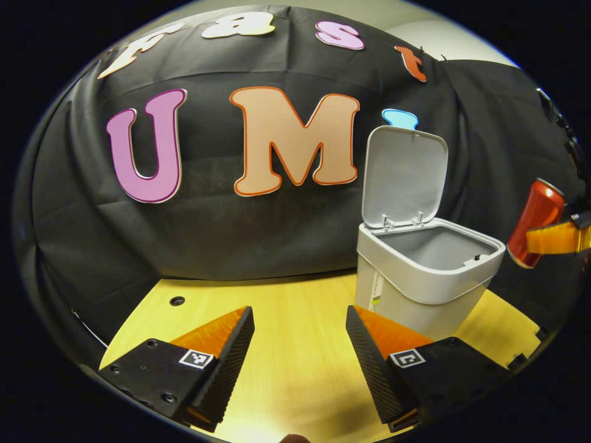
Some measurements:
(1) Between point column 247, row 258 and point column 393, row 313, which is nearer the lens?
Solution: It looks like point column 393, row 313 is nearer.
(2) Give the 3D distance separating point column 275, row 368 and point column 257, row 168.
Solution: Straight line: 48.9 cm.
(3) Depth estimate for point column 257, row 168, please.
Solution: 43.6 cm from the camera.
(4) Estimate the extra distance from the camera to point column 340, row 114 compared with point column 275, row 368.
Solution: Looks like 16.4 cm.
